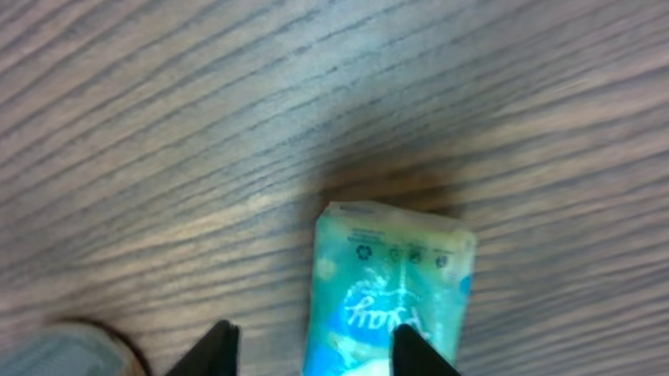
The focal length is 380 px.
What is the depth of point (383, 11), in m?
0.13
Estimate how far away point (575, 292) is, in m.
0.14
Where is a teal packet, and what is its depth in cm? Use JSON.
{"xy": [395, 252], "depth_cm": 11.3}
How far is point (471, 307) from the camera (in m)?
0.15
